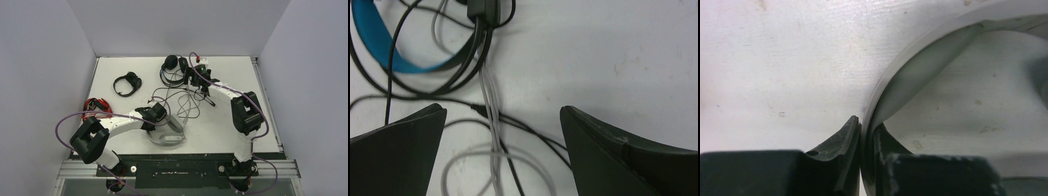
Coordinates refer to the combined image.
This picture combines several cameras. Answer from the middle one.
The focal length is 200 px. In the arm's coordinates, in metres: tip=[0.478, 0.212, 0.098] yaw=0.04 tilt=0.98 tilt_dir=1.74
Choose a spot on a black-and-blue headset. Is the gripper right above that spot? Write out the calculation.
Black-and-blue headset: at (376, 38)
Going straight down, the gripper lands at: (517, 107)
Offset right in the image ≈ -0.161 m
Offset up in the image ≈ 0.079 m
Image right, in the arm's axes = (cos(yaw), sin(yaw)) = (cos(0.04), sin(0.04)) = (0.999, 0.040)
Image up, in the arm's axes = (-sin(yaw), cos(yaw)) = (-0.040, 0.999)
Move = offset right × image right + offset up × image up = -0.161 × (0.999, 0.040) + 0.079 × (-0.040, 0.999) = (-0.164, 0.072) m
Target = tip + move = (0.478, 0.212) + (-0.164, 0.072) = (0.314, 0.284) m
Distance to move = √((-0.164)² + 0.072²) = 0.179 m
Lined up (within 0.02 m)? 0.179 ≥ 0.02, so no
